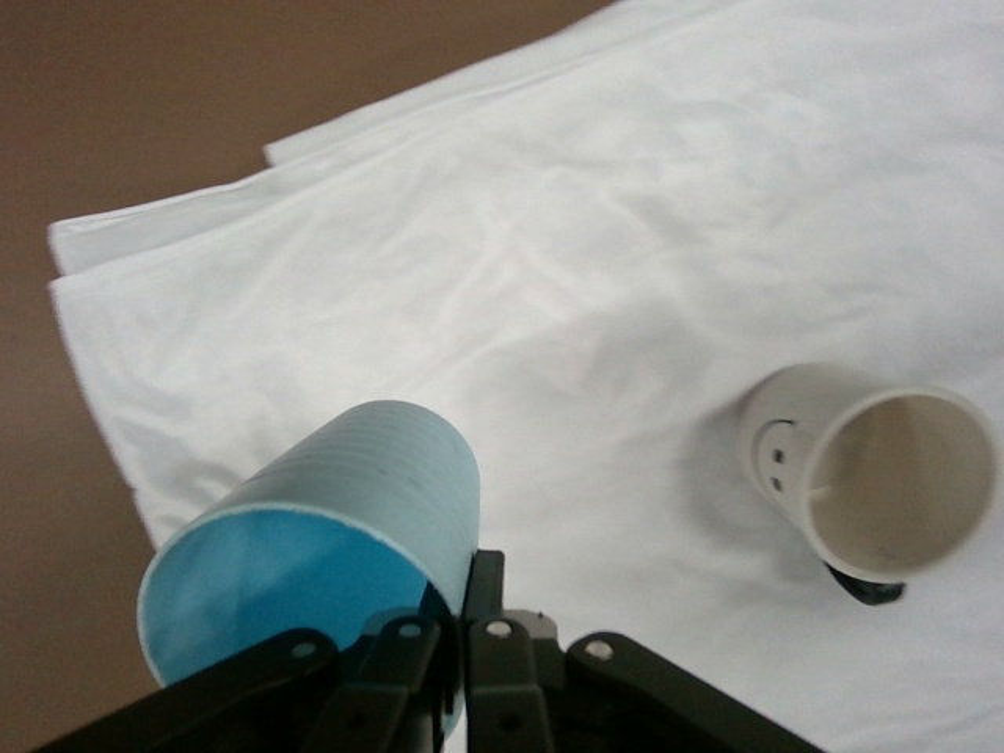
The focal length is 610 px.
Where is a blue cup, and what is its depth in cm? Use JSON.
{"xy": [316, 542], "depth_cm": 20.8}
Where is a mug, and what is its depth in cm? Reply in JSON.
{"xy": [871, 472], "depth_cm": 34.4}
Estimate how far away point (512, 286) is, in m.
0.332
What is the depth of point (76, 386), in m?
0.330
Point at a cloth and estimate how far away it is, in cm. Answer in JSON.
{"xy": [549, 267], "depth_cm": 33.2}
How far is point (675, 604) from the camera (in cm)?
36.2
